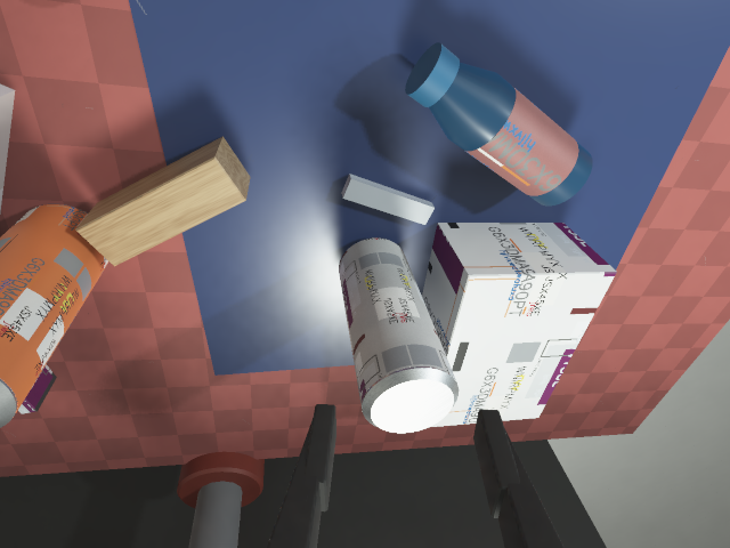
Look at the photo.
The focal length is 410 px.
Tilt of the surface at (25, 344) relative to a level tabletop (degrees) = 90°
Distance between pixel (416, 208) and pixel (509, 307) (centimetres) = 9.3cm
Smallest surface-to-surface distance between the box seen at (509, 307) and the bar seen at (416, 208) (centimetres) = 1.2cm
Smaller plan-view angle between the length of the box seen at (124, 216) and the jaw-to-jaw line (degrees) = 24°
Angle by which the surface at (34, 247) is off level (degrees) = 90°
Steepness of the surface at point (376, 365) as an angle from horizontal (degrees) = 90°
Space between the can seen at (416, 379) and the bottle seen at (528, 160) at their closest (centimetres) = 8.3cm
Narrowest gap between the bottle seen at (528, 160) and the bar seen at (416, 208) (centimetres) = 4.5cm
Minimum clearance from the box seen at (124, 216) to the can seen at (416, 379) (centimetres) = 8.5cm
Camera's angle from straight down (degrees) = 37°
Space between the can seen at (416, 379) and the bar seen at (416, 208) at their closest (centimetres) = 2.2cm
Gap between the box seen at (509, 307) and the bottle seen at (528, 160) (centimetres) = 2.7cm
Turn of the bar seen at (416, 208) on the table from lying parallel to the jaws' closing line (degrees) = 23°
